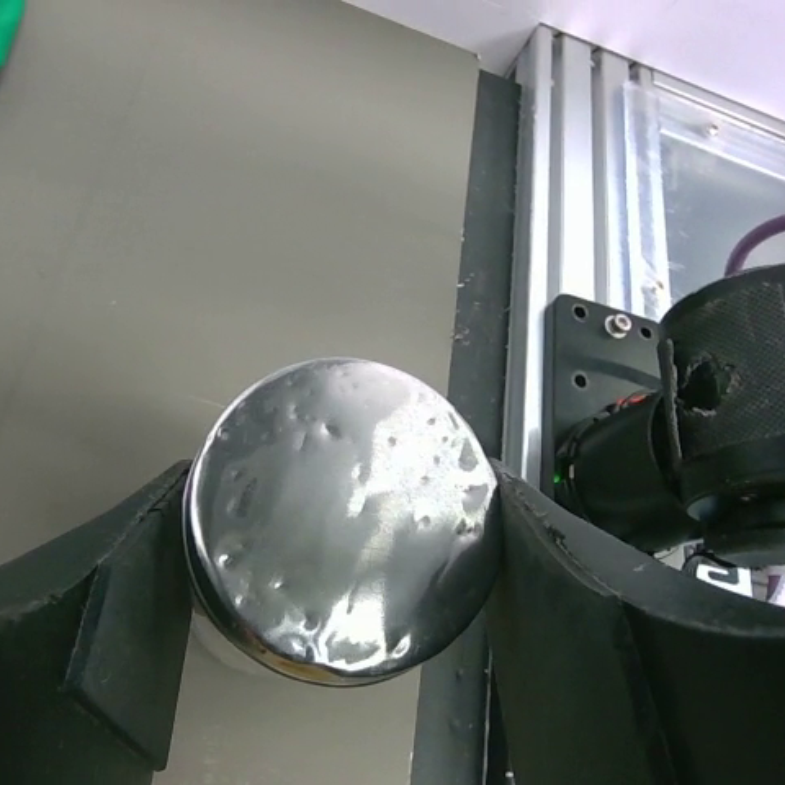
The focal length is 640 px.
Confirm or deny: the silver-lidded canister is wider than 4 centimetres. -> Yes
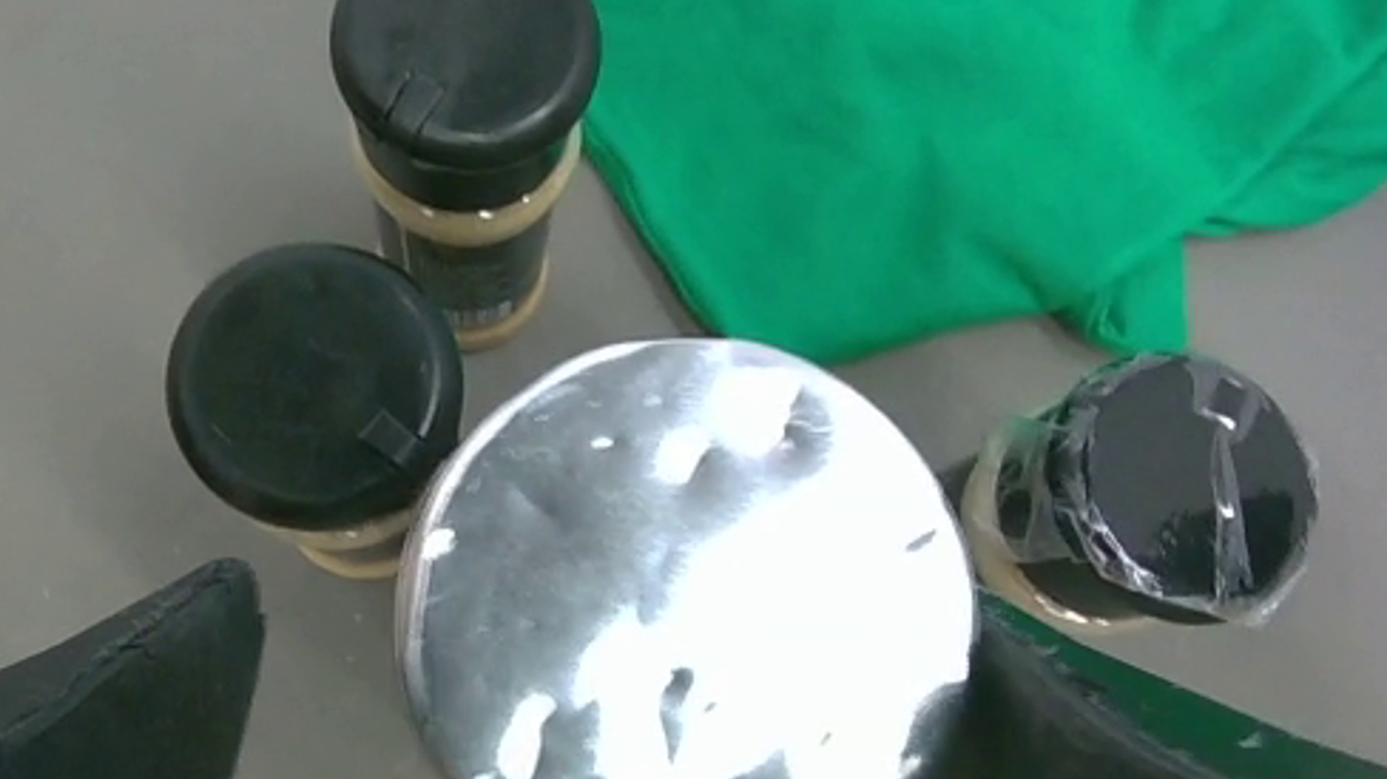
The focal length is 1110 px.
Confirm or deny: the jar lid @ (314,371) is wider than 6 centimetres. -> No
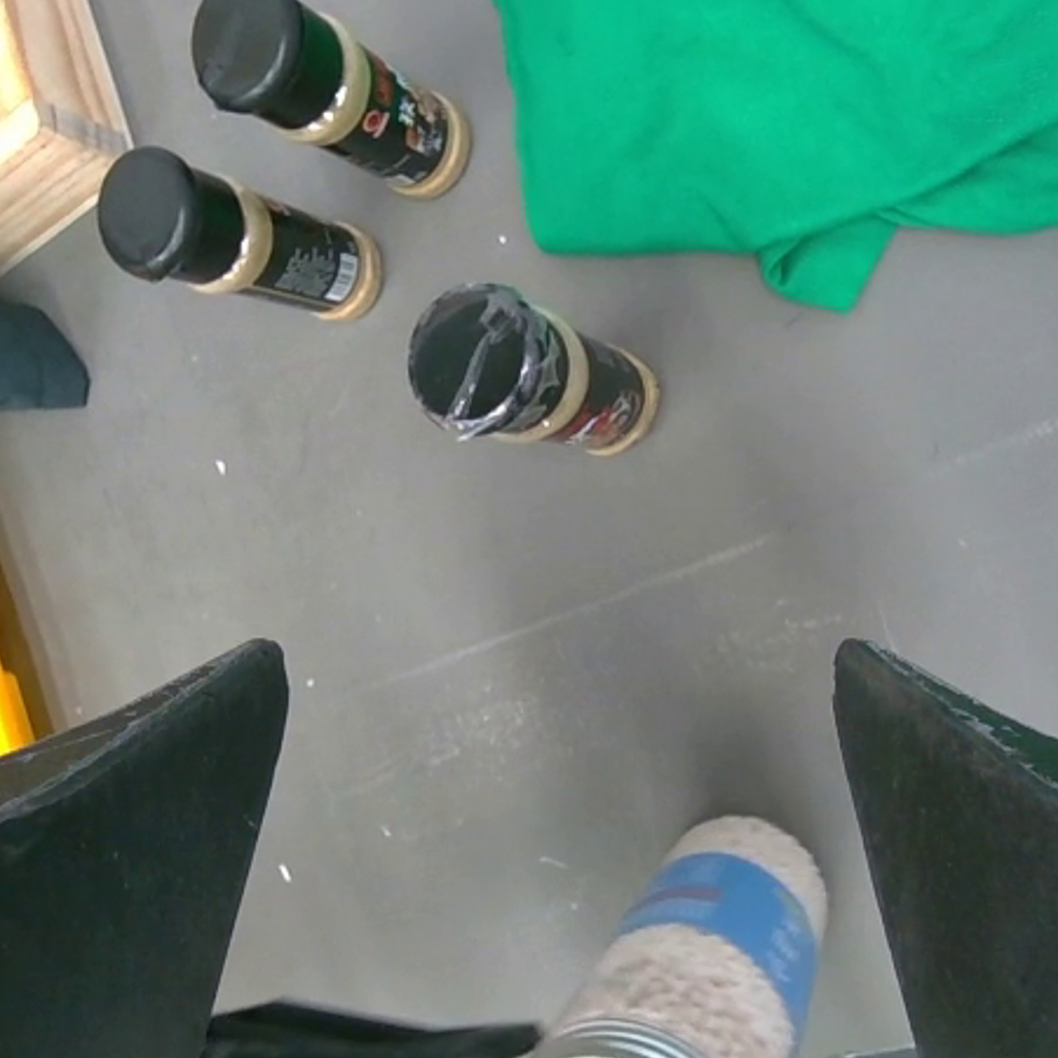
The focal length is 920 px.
Confirm or deny: the black-capped bottle @ (282,62) is wider than 6 centimetres. -> No
